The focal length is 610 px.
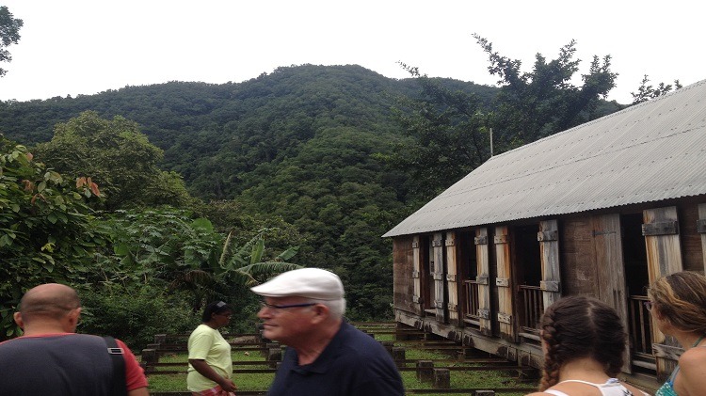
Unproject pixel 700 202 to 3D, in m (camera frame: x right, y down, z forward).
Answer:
(3.96, 0.05, 6.95)

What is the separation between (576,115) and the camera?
103 ft

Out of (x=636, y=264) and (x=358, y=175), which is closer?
(x=636, y=264)

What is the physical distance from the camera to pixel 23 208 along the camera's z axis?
276 inches

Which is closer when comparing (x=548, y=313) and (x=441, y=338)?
(x=548, y=313)

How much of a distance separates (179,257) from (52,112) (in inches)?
1625

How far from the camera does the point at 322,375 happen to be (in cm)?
265

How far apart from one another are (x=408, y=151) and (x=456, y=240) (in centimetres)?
1748

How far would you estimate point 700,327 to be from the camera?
9.48 feet

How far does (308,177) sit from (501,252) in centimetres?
3172

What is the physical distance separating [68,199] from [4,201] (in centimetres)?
73

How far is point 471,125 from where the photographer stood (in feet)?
97.1

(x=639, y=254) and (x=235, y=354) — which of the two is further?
(x=235, y=354)

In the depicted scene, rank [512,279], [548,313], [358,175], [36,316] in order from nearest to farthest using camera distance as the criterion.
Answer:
[548,313]
[36,316]
[512,279]
[358,175]

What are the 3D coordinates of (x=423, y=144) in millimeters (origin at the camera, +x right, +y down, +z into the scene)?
(3530, -2701, 30719)

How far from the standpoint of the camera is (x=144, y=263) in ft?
65.2

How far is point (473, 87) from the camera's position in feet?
218

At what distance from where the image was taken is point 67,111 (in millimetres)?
58094

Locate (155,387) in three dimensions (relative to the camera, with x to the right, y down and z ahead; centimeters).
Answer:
(-334, 321, 1034)

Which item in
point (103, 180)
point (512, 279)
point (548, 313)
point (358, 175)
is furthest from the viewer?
point (358, 175)

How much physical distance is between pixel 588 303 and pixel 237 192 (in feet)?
138

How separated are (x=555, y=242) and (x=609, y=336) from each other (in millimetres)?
7335

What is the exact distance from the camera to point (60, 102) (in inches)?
2420
